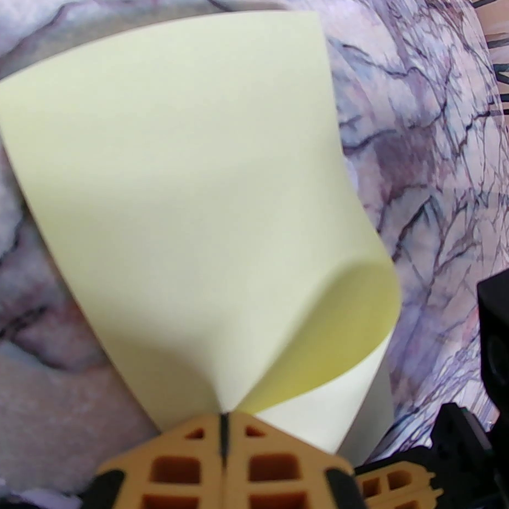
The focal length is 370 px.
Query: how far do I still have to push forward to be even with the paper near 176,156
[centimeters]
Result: 2 cm
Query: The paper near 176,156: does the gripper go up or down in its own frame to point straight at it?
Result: up
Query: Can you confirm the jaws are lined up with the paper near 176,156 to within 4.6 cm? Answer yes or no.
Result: no
